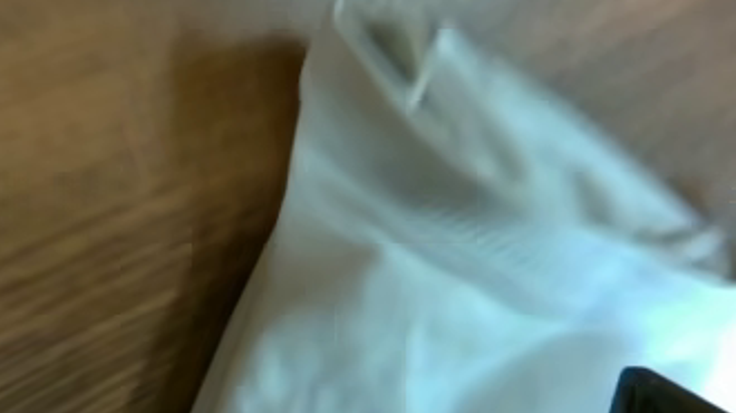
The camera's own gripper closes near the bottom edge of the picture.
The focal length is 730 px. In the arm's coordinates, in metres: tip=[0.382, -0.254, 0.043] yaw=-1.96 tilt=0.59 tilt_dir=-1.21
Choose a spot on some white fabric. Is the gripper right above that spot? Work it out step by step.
White fabric: pixel (489, 269)
Going straight down, the gripper lands at: (143, 301)
Gap right in the image ≈ 0.087 m
Gap up in the image ≈ -0.002 m
Image right, in the arm's axes = (cos(yaw), sin(yaw)) = (cos(-1.96), sin(-1.96)) = (-0.379, -0.925)
Image up, in the arm's axes = (-sin(yaw), cos(yaw)) = (0.925, -0.379)
Move = gap right · image right + gap up · image up = 0.087 · (-0.379, -0.925) + (-0.002) · (0.925, -0.379) = (-0.035, -0.080) m
Target = tip + move = (0.382, -0.254) + (-0.035, -0.080) = (0.347, -0.334) m
Length of the move = √((-0.035)² + (-0.080)²) = 0.087 m
Lined up (within 0.02 m)? 0.087 ≥ 0.02, so no
